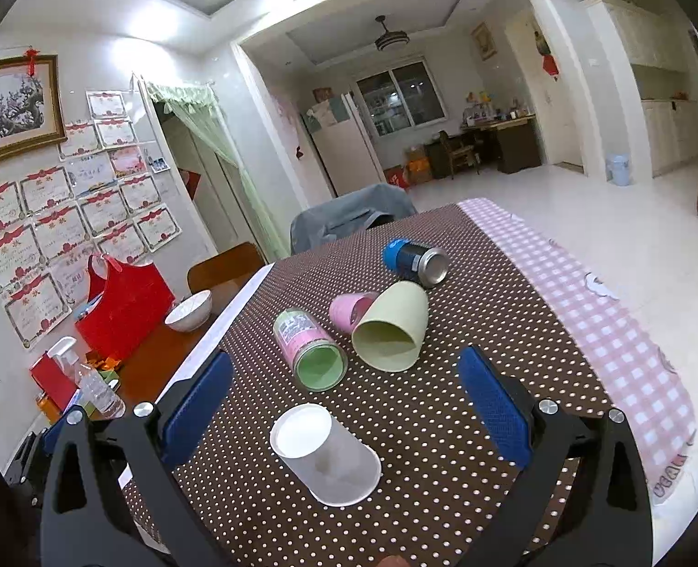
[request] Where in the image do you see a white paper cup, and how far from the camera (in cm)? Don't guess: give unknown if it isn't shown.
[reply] column 326, row 454, 17.6 centimetres
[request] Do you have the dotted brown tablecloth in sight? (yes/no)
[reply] yes
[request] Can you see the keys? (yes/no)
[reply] no
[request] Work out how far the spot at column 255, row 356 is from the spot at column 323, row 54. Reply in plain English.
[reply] Roughly 462.3 centimetres in a straight line.
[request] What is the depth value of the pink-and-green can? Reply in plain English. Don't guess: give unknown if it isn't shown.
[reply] 31.5 centimetres.
